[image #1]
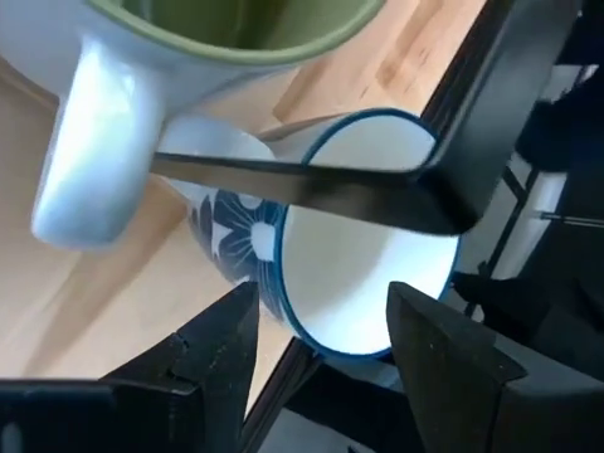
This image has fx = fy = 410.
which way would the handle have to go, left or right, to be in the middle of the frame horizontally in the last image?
Right
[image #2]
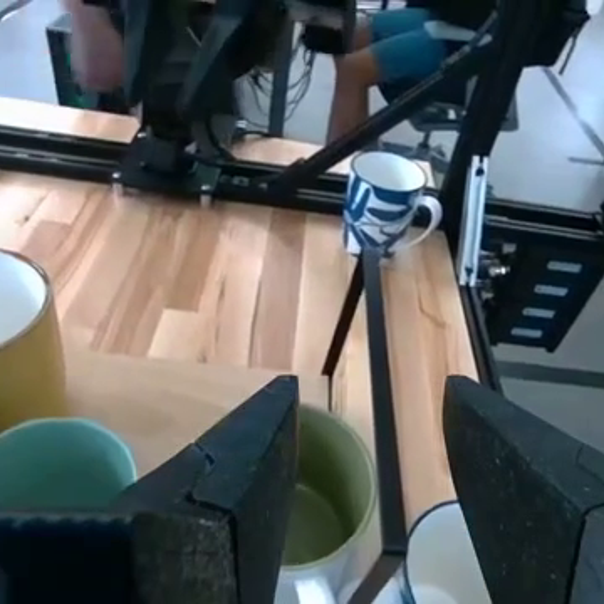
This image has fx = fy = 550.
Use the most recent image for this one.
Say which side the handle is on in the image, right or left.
Right
